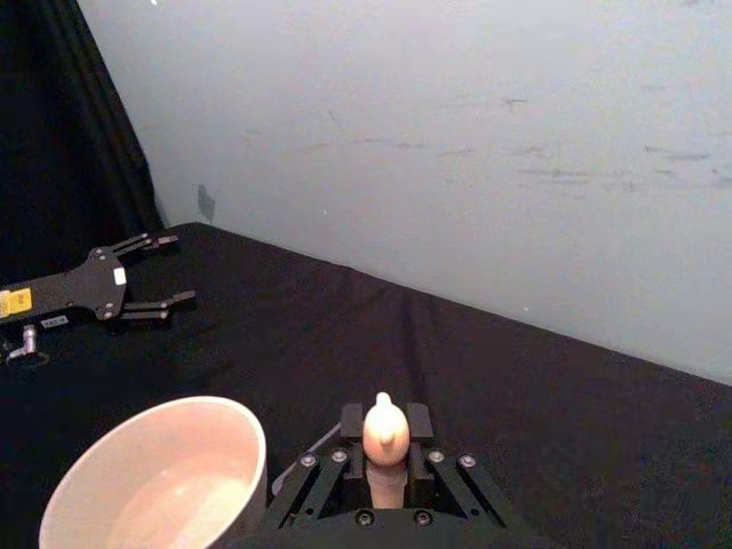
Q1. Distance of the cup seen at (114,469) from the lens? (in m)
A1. 0.307

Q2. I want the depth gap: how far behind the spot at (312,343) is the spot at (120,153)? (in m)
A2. 0.417

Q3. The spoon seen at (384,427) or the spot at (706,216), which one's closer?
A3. spoon seen at (384,427)

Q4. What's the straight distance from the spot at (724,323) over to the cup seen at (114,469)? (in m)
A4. 0.461

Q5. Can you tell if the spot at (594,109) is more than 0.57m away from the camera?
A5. No.

